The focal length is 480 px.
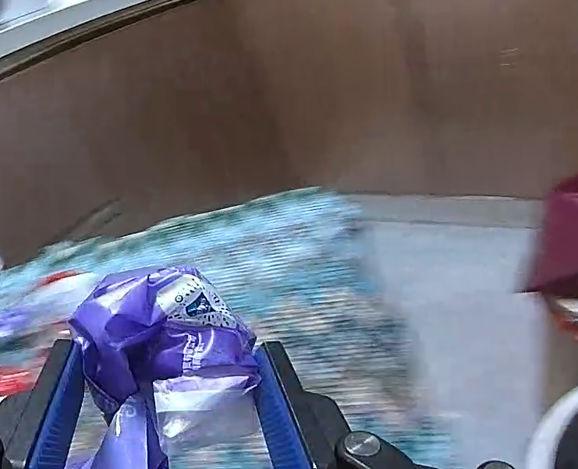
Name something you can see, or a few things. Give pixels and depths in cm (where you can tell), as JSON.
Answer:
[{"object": "blanket", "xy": [239, 252], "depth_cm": 50.4}, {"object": "purple bag", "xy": [153, 337], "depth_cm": 11.3}, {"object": "bin", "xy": [558, 439]}]

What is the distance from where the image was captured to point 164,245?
55.3 centimetres

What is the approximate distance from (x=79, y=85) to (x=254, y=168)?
0.576 m

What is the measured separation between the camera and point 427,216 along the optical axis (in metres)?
1.288

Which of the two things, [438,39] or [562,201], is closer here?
[562,201]

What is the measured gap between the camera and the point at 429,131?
1.150 meters

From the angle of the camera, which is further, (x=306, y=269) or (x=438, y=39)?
(x=438, y=39)

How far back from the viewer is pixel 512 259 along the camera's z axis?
3.541 ft

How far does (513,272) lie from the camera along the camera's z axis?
1045 millimetres

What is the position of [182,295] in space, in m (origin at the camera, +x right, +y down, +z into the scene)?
(-0.028, 0.016, 0.123)

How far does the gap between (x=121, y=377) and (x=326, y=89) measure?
119.5 centimetres

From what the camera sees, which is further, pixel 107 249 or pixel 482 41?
pixel 482 41

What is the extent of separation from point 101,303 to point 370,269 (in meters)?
0.358

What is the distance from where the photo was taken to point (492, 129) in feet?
3.490

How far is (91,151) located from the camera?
0.849m

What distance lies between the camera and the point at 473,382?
2.724 ft

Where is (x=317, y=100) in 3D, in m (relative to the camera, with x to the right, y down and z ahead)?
(0.085, -0.353, 1.255)

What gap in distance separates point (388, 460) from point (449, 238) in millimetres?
1213
